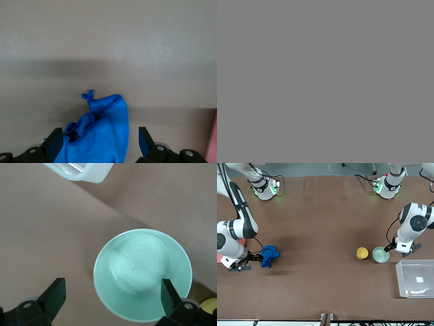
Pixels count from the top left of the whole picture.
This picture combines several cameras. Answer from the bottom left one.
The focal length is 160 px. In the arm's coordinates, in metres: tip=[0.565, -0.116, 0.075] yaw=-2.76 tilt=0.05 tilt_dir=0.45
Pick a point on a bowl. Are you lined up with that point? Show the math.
Bowl: pixel (140, 271)
Where the gripper would land: (119, 263)
Error right in the image ≈ 0.032 m
Error up in the image ≈ -0.012 m
Image right, in the arm's axes = (cos(yaw), sin(yaw)) = (cos(-2.76), sin(-2.76)) = (-0.928, -0.372)
Image up, in the arm's axes = (-sin(yaw), cos(yaw)) = (0.372, -0.928)
Move = error right × image right + error up × image up = 0.032 × (-0.928, -0.372) + (-0.012) × (0.372, -0.928) = (-0.034, -0.001) m
New position = tip + move = (0.565, -0.116) + (-0.034, -0.001) = (0.531, -0.117) m
Length of the move = √((-0.034)² + (-0.001)²) = 0.034 m
Lined up (within 0.02 m)? 0.034 ≥ 0.02, so no
